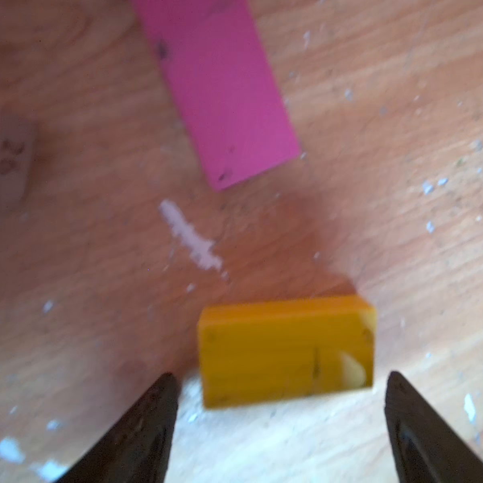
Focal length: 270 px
(1) The yellow block: offset from the fingertips, in the hand frame?
Solution: Right: 0.5 cm, then up: 1.9 cm, then back: 0.1 cm.
